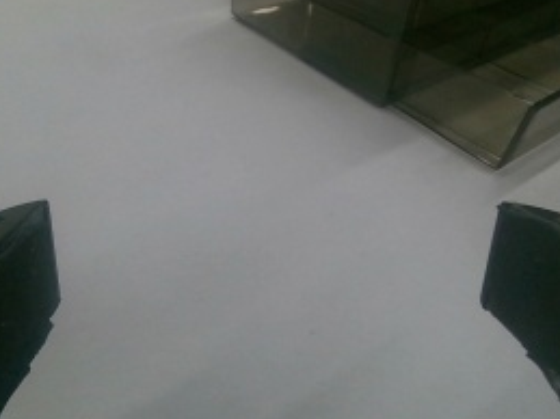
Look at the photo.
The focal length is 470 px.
> What is the depth value of the spot at pixel (145,122)? Give it in m. Leave out the unit.
0.216
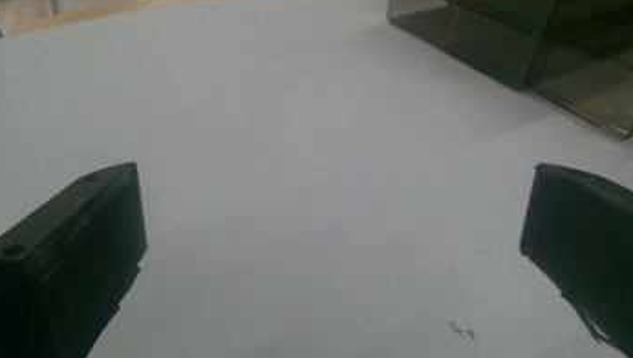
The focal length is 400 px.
> What is the depth value of the spot at pixel (207,262)? Give it in m. Leave out the unit.
0.152
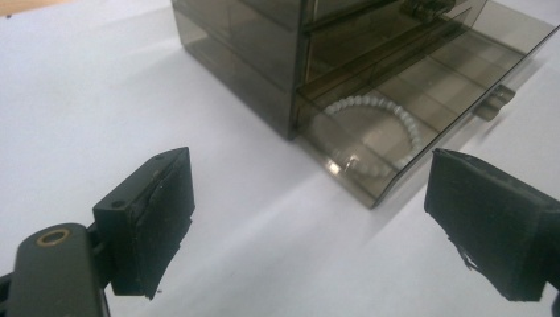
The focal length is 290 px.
> What is the depth value of the spot at pixel (336,266)? Give it in m. Leave out the unit.
0.130
